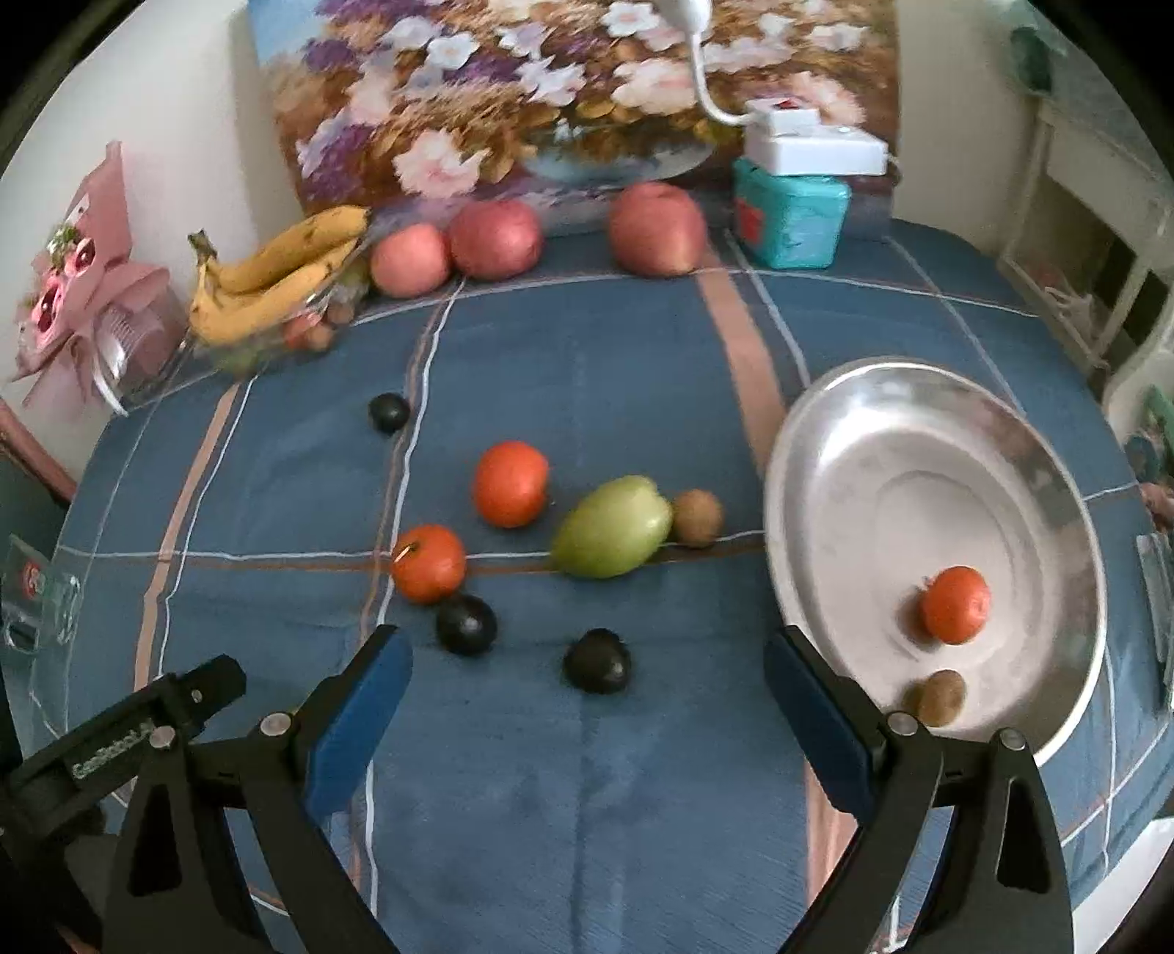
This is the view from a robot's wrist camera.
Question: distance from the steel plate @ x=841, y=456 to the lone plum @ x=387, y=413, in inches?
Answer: 10.4 inches

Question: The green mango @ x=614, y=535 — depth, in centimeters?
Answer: 18.0 centimeters

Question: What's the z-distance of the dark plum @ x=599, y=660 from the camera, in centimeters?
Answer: 16.9 centimeters

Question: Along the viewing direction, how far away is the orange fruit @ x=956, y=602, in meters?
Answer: 0.144 meters

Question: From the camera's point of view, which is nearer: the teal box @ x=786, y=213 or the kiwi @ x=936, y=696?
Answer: The kiwi

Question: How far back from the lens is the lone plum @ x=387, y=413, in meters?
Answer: 0.254 meters

